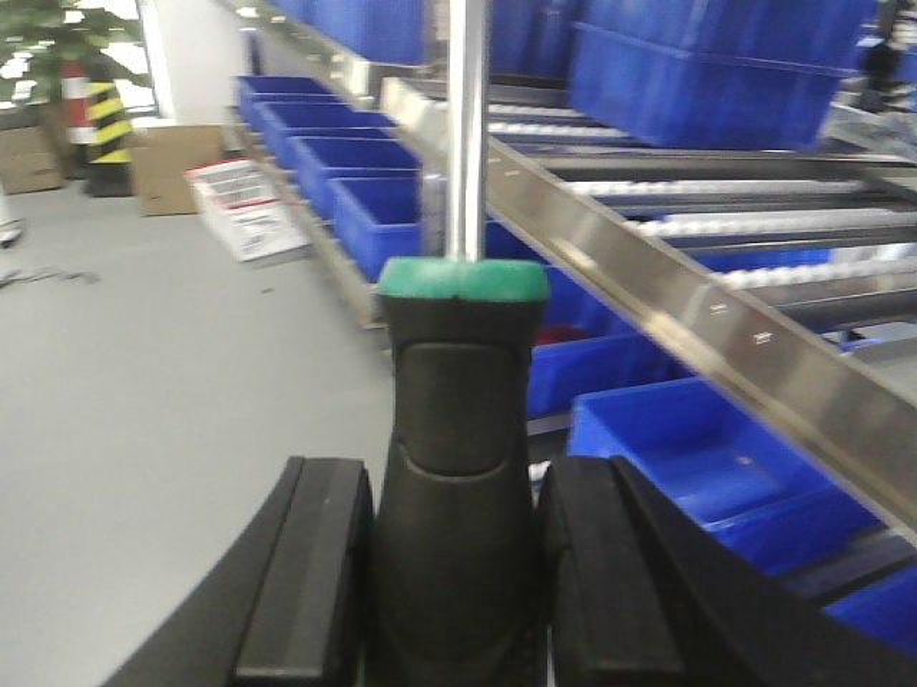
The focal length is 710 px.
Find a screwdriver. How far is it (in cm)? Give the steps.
Location: (453, 571)
Edge pixels: (392, 342), (532, 344)
Size in pixels = sqrt((532 - 392)^2 + (344 - 342)^2) = 140 px
Physical size: about 2.2 cm
Distance = focal length * physical size / size in pixels = 710 * 2.2 / 140 = 11.2 cm
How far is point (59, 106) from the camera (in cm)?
334.5
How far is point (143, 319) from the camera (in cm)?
231.3
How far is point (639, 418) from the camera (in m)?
1.26
